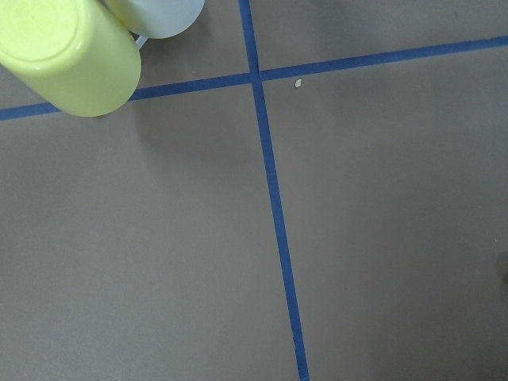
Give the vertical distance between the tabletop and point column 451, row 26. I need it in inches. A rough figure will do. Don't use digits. Zero inches.
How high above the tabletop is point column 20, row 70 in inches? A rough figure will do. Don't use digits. Six inches.
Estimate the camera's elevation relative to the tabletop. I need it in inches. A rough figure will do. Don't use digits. Fourteen inches.
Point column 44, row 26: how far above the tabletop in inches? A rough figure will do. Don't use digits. Six inches.
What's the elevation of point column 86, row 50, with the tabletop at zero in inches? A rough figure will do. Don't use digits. Six inches.
